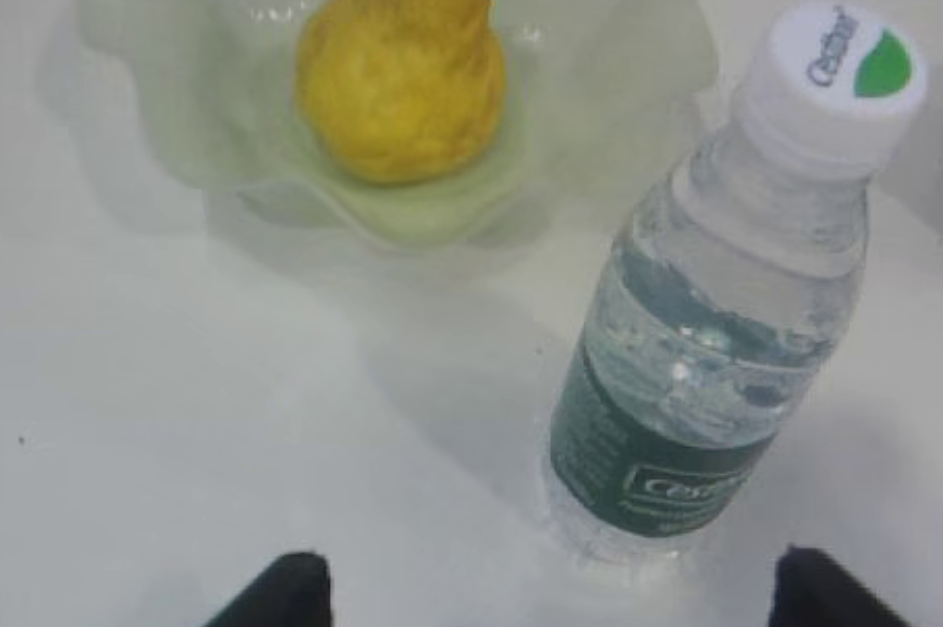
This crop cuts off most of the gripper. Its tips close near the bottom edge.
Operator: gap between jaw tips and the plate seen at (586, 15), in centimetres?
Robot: 35.1
